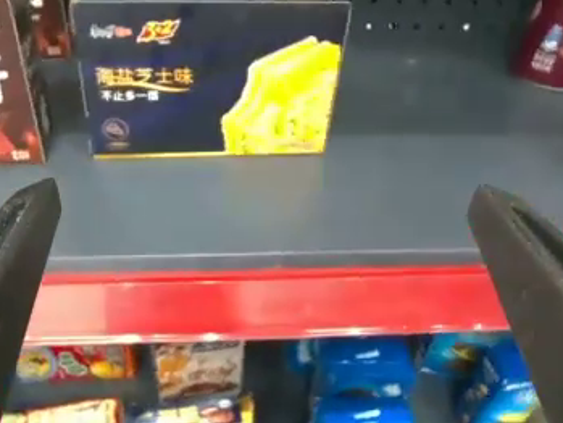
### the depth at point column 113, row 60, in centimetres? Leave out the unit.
30.1

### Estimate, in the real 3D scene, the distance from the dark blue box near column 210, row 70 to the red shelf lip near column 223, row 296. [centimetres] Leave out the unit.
13.4

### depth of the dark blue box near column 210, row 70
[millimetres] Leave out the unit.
318

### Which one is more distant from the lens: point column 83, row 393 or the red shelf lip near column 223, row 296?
point column 83, row 393

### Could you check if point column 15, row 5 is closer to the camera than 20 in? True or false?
true

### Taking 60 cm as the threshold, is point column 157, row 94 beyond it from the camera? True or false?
false

